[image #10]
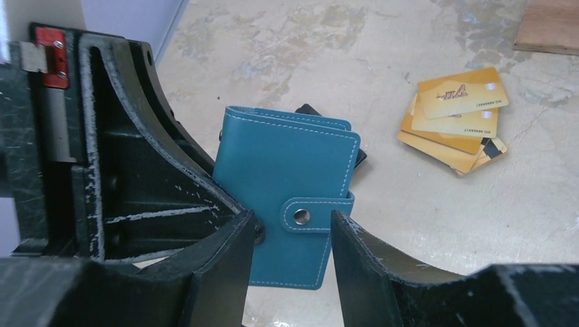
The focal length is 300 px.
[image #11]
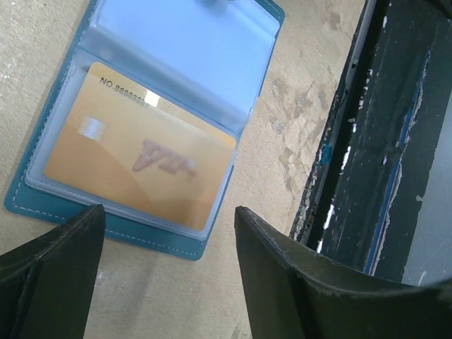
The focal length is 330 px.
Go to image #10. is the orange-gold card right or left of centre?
Right.

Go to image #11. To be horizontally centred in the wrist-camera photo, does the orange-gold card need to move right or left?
Right.

